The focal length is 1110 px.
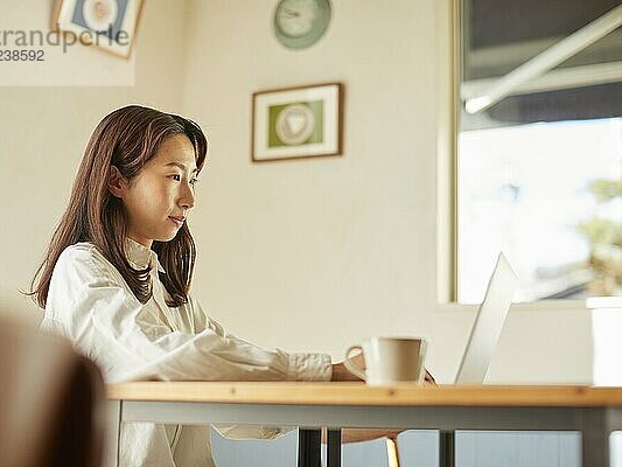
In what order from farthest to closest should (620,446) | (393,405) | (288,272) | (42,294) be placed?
1. (288,272)
2. (620,446)
3. (42,294)
4. (393,405)

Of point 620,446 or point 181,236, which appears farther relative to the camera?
point 620,446

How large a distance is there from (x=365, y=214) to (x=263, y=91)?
24.3 inches

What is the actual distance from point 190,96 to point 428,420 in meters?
3.17

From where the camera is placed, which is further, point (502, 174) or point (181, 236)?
point (502, 174)

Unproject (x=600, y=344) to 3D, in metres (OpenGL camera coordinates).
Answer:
(0.88, -0.34, -3.38)

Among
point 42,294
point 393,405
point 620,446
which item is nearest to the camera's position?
point 393,405

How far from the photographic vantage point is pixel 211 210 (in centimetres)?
411

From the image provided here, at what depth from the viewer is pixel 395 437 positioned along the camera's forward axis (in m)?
2.70

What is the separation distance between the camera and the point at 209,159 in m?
4.13

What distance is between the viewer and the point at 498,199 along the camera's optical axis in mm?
3704

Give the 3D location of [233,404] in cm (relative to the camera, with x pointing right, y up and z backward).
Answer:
(-9, -20, -131)

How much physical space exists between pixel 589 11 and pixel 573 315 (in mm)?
1014

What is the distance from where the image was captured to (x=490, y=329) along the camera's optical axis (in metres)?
1.69

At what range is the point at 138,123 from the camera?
2.03 m

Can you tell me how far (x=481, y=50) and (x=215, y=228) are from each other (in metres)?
1.15

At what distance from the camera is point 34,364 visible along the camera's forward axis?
0.36 m

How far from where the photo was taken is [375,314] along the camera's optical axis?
12.3 ft

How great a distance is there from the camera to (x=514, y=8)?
3.77 metres

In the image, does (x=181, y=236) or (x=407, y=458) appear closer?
(x=181, y=236)

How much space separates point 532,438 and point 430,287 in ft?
2.01

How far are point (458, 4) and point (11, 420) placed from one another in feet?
11.9

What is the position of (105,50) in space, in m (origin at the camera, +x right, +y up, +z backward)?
(-0.71, 0.63, -3.85)
